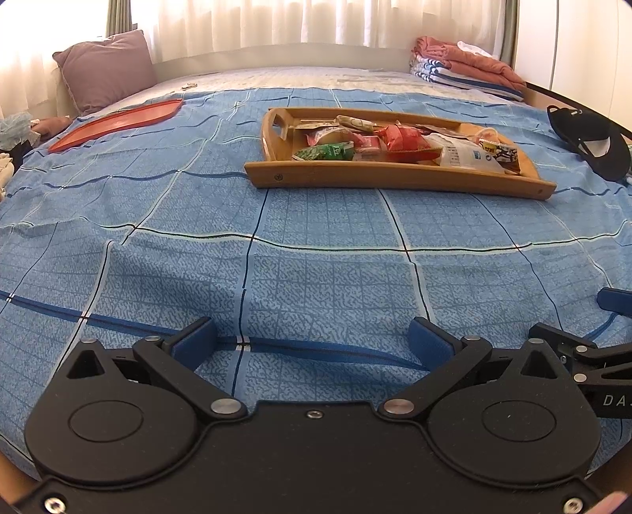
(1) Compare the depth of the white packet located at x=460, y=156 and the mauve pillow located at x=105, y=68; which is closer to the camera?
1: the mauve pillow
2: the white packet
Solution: 2: the white packet
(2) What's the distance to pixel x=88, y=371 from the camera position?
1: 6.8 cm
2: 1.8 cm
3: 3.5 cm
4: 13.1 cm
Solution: 1: 6.8 cm
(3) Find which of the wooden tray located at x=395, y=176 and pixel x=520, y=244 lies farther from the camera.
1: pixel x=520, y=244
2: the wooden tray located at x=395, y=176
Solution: 2: the wooden tray located at x=395, y=176
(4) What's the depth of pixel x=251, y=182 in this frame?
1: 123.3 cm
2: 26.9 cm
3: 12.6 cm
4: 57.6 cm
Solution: 2: 26.9 cm
